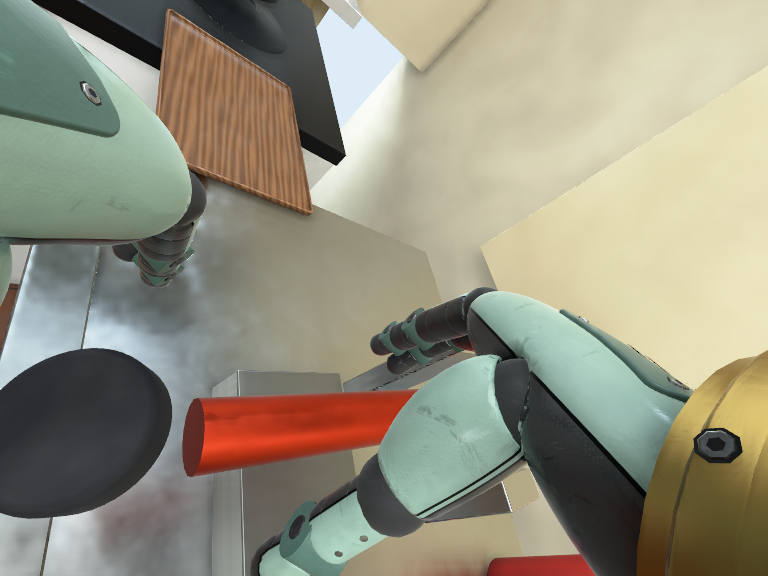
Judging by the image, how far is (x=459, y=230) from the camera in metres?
1.293

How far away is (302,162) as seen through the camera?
27.41 inches

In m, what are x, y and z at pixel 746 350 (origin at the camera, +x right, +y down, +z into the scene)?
(0.692, 0.119, 0.686)

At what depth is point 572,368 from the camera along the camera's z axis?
0.066 m

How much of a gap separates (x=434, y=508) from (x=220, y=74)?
79.7 cm

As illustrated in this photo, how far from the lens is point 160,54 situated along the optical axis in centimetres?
60.3

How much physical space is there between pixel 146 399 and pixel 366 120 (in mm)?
1931

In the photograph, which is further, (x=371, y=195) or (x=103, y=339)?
(x=371, y=195)

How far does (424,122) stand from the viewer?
1529mm

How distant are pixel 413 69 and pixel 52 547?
1867mm

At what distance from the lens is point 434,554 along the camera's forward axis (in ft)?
1.606

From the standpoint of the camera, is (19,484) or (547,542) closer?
(19,484)

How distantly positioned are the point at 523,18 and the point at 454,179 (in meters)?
0.598

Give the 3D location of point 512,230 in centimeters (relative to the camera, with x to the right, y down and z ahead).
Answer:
(38.5, -17.2, 107.6)

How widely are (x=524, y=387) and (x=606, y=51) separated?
135.5 cm

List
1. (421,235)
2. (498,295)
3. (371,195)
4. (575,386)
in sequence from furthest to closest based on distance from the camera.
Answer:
(371,195) > (421,235) > (498,295) > (575,386)

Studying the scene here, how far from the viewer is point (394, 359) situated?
0.600ft

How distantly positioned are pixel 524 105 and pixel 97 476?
139.9cm

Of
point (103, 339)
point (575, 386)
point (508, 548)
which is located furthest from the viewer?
point (508, 548)

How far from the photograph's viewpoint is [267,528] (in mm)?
307

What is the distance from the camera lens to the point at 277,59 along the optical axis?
0.857 m

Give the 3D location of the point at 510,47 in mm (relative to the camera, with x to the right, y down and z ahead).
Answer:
(454, -863, 1289)

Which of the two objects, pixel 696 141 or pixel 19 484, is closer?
pixel 19 484
